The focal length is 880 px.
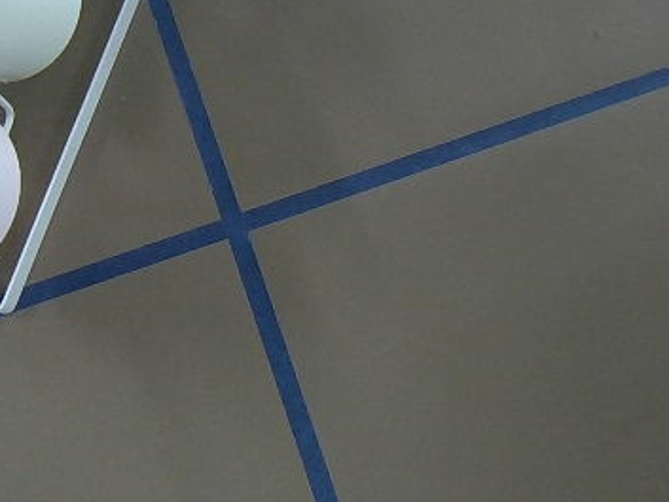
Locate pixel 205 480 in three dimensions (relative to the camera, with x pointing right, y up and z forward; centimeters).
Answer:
(-5.8, -10.5, 41.4)

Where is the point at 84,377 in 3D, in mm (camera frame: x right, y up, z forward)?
(-115, -59, 422)

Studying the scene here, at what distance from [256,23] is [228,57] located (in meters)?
0.023

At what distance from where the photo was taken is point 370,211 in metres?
0.430

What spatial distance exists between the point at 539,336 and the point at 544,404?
0.032m

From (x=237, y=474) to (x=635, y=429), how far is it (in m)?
0.187

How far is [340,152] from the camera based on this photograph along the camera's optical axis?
0.434m

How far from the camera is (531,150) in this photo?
43.2cm

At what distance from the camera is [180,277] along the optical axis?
0.428 m

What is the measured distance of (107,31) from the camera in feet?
1.456

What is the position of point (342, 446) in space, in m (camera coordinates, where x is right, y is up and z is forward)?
(0.004, -0.090, 0.415)

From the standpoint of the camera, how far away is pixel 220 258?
42.8 cm

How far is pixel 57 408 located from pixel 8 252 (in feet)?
0.251

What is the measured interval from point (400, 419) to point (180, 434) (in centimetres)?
10.2

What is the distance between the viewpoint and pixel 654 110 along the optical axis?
43.3 centimetres

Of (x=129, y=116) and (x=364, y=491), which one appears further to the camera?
(x=129, y=116)

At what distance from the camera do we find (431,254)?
42.6cm

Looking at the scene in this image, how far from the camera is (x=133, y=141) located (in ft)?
1.434

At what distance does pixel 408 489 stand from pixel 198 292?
13.5 centimetres
